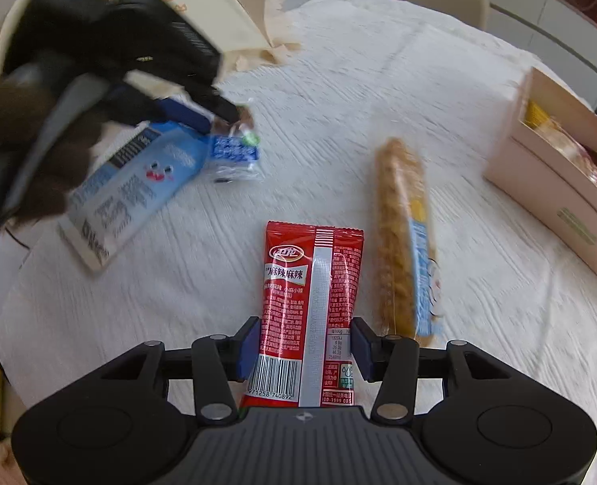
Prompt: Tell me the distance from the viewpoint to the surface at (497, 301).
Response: 7.0 in.

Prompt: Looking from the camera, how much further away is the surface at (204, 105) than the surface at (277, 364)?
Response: 3.2 in.

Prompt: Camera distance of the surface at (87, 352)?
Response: 6.6 in.

